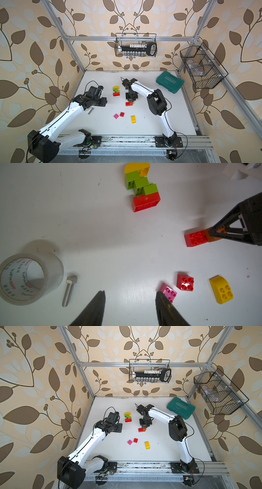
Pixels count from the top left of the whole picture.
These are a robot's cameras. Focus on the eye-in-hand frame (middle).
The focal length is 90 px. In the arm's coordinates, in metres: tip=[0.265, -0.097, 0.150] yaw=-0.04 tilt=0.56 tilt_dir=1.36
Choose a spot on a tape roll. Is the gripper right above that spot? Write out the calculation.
Tape roll: pixel (28, 278)
Going straight down, the gripper lands at: (125, 269)
Error right in the picture ~ -0.233 m
Error up in the picture ~ -0.016 m
Picture right, in the arm's axes = (cos(yaw), sin(yaw)) = (cos(-0.04), sin(-0.04)) = (0.999, -0.040)
Picture up, in the arm's axes = (-sin(yaw), cos(yaw)) = (0.040, 0.999)
Move = error right * picture right + error up * picture up = -0.233 * (0.999, -0.040) + (-0.016) * (0.040, 0.999) = (-0.233, -0.007) m
Target = tip + move = (0.265, -0.097) + (-0.233, -0.007) = (0.032, -0.104) m
Length of the move = sqrt((-0.233)**2 + (-0.007)**2) = 0.233 m
Lined up (within 0.02 m)? 0.233 >= 0.02, so no
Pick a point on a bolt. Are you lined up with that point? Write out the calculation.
Bolt: pixel (69, 289)
Going straight down, the gripper lands at: (125, 269)
Error right in the picture ~ -0.129 m
Error up in the picture ~ -0.039 m
Picture right, in the arm's axes = (cos(yaw), sin(yaw)) = (cos(-0.04), sin(-0.04)) = (0.999, -0.040)
Picture up, in the arm's axes = (-sin(yaw), cos(yaw)) = (0.040, 0.999)
Move = error right * picture right + error up * picture up = -0.129 * (0.999, -0.040) + (-0.039) * (0.040, 0.999) = (-0.130, -0.034) m
Target = tip + move = (0.265, -0.097) + (-0.130, -0.034) = (0.135, -0.131) m
Length of the move = sqrt((-0.130)**2 + (-0.034)**2) = 0.134 m
Lined up (within 0.02 m)? 0.134 >= 0.02, so no
